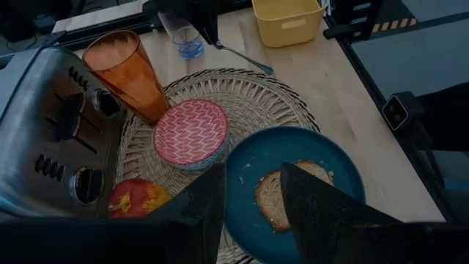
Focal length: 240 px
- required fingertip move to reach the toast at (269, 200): Right 0.037 meters, down 0.149 meters and forward 0.191 meters.
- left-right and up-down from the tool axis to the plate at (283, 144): Right 0.066 meters and down 0.089 meters.
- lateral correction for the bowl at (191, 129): Left.
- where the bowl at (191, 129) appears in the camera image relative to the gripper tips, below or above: Above.
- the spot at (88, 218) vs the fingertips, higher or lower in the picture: Lower.
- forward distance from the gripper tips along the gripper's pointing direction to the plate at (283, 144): 0.257 meters.
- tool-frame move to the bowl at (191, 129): Left 0.081 meters, down 0.064 meters and forward 0.257 meters.
